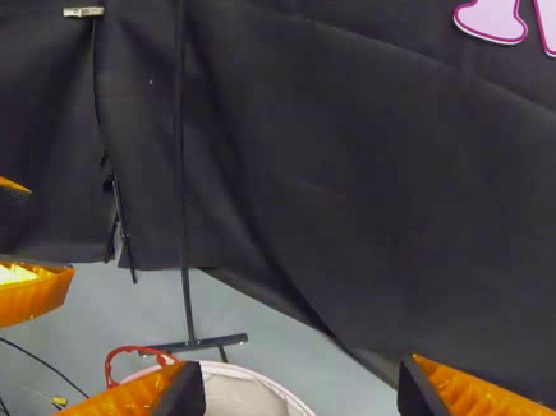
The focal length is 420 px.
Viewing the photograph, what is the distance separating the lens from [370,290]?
3.074ft

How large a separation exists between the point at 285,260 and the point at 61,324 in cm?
80.9

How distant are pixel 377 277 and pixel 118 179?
0.821 meters

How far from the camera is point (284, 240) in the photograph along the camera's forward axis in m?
1.031

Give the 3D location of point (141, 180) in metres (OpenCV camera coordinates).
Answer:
(-0.418, -0.091, 1.185)

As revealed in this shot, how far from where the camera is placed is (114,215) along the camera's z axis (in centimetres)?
129.9

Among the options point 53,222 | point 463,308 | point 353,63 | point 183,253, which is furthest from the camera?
point 53,222

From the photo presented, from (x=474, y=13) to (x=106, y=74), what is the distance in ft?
2.949

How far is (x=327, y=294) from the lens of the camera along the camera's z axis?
1.042 meters

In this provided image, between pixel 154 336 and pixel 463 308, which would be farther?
pixel 154 336

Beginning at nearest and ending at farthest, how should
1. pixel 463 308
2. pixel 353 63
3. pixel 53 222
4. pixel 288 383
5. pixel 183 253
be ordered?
pixel 353 63, pixel 463 308, pixel 183 253, pixel 288 383, pixel 53 222

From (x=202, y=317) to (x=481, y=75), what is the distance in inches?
43.55

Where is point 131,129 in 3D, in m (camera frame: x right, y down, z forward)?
(-0.414, -0.244, 1.064)

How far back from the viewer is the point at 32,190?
1155mm

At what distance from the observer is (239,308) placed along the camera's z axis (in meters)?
1.288

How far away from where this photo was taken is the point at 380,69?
648mm

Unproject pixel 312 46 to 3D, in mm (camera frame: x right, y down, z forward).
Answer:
(63, -344, 704)

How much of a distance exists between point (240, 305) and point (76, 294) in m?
0.594

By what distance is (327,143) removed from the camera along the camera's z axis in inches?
31.44

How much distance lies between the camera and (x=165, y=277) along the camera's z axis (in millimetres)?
1383

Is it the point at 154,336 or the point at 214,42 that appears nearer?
the point at 214,42

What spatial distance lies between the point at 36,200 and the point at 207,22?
34.28 inches

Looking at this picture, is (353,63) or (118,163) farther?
(118,163)
